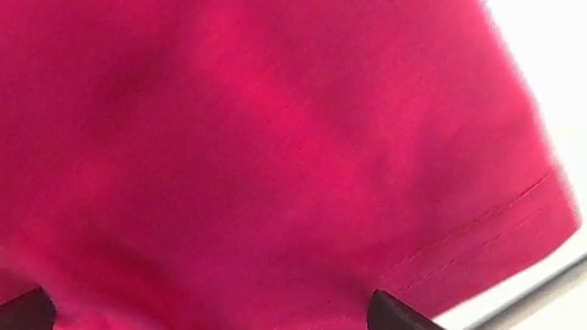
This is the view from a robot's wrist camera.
Operator: From the camera, how far is the red cloth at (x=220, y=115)? (in mm) Reply in plain English.
Robot: Close to 120mm.
Operator: Can you confirm the jaws are lined up with the red cloth to within 27mm?
Robot: no
